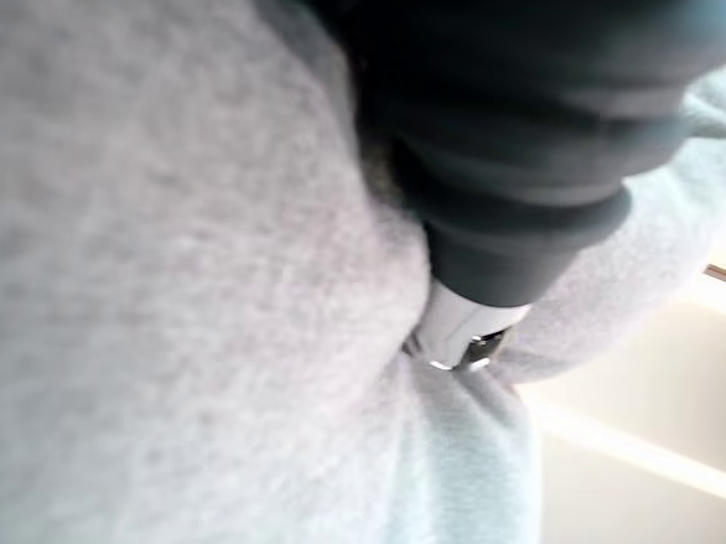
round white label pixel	not in this picture
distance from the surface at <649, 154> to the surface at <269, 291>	2.6 inches
